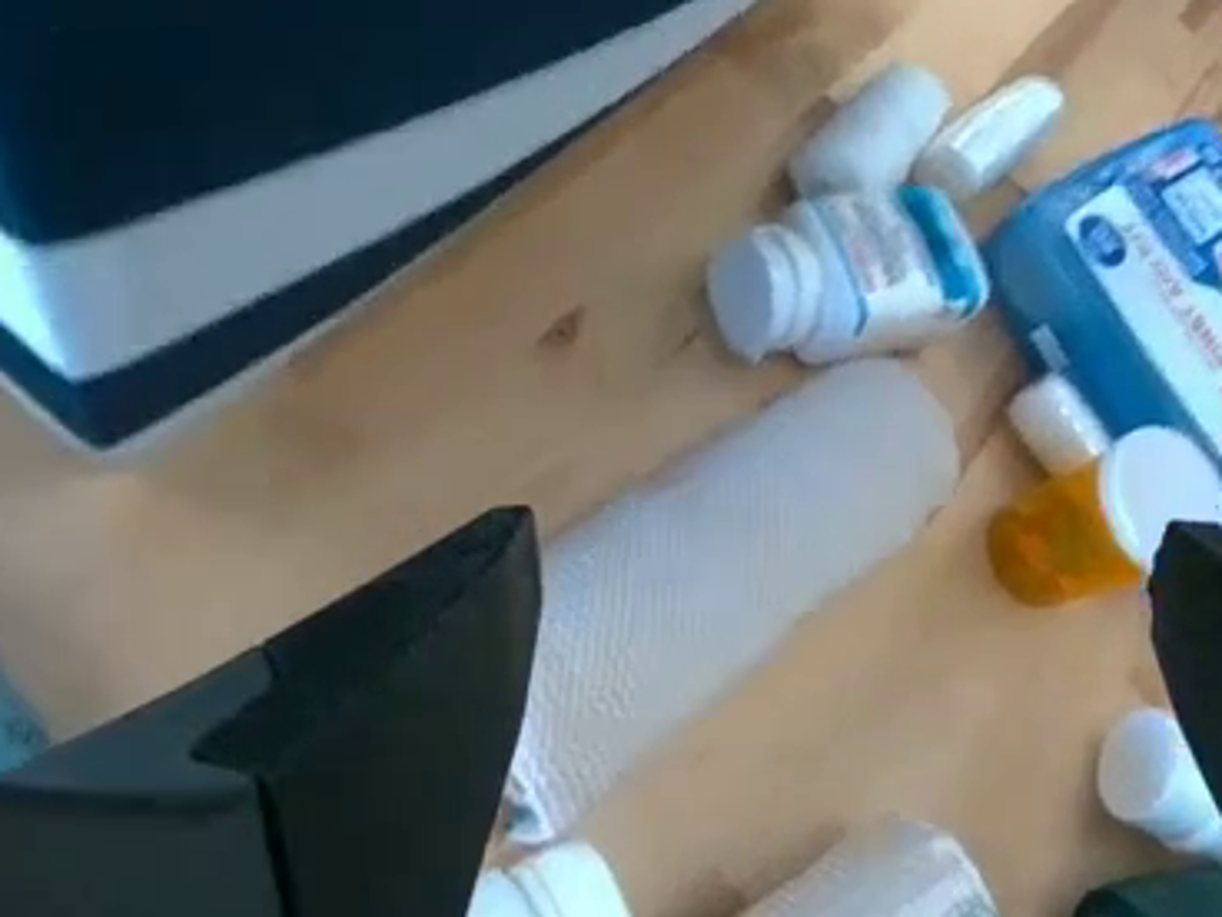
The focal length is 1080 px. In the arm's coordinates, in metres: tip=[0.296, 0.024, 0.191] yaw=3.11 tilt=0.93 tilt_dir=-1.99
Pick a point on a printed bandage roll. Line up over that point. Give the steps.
Printed bandage roll: at (728, 543)
Going straight down, the gripper lands at: (425, 785)
Error right in the picture ≈ 0.062 m
Error up in the picture ≈ 0.060 m
Picture right, in the arm's axes = (cos(yaw), sin(yaw)) = (cos(3.11), sin(3.11)) = (-1.000, 0.032)
Picture up, in the arm's axes = (-sin(yaw), cos(yaw)) = (-0.032, -1.000)
Move = error right × picture right + error up × picture up = 0.062 × (-1.000, 0.032) + 0.060 × (-0.032, -1.000) = (-0.064, -0.058) m
New position = tip + move = (0.296, 0.024) + (-0.064, -0.058) = (0.232, -0.034) m
Length of the move = √((-0.064)² + (-0.058)²) = 0.086 m
Lined up before moving (within 0.02 m)? 0.086 ≥ 0.02, so no
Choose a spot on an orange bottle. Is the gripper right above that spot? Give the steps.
Orange bottle: at (1077, 536)
Going straight down, the gripper lands at: (425, 785)
Error right in the picture ≈ 0.192 m
Error up in the picture ≈ 0.083 m
Picture right, in the arm's axes = (cos(yaw), sin(yaw)) = (cos(3.11), sin(3.11)) = (-1.000, 0.032)
Picture up, in the arm's axes = (-sin(yaw), cos(yaw)) = (-0.032, -1.000)
Move = error right × picture right + error up × picture up = 0.192 × (-1.000, 0.032) + 0.083 × (-0.032, -1.000) = (-0.195, -0.077) m
New position = tip + move = (0.296, 0.024) + (-0.195, -0.077) = (0.101, -0.053) m
Length of the move = √((-0.195)² + (-0.077)²) = 0.210 m
Lined up (within 0.02 m)? 0.210 ≥ 0.02, so no
